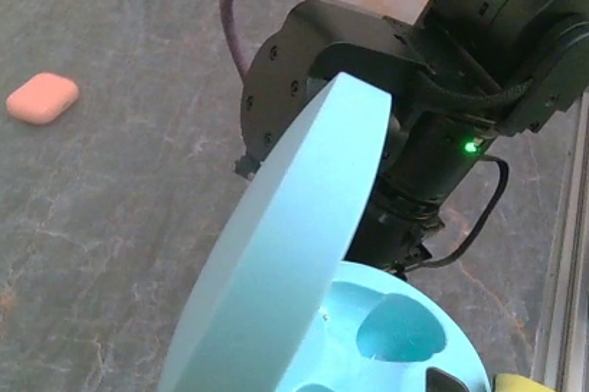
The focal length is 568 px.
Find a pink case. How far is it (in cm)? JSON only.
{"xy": [42, 97], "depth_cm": 50.9}
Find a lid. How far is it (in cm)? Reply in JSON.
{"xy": [280, 277], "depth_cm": 6.2}
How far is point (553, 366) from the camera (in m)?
0.419
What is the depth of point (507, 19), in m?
0.234
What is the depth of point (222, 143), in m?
0.531
